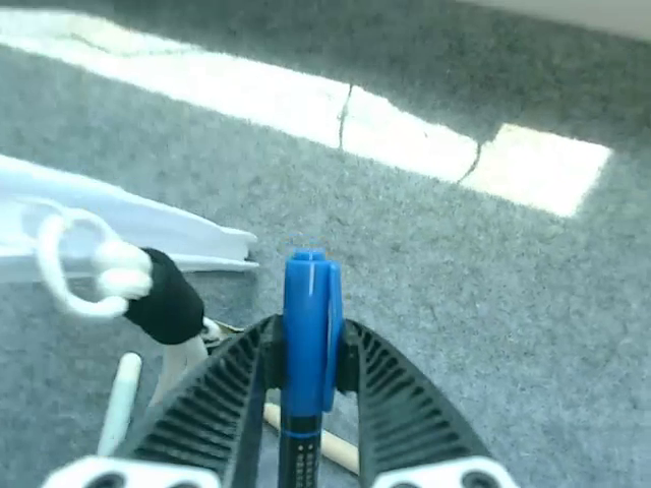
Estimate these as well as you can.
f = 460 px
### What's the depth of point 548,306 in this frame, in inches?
I'd estimate 10.6 inches.

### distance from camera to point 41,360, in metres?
About 0.267 metres from the camera.

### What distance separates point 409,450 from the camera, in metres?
The camera is 0.081 metres from point 409,450.

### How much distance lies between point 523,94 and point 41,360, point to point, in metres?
It's about 0.356 metres.

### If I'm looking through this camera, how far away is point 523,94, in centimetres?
32.8 centimetres or so.

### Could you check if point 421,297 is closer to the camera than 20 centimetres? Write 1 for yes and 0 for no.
0

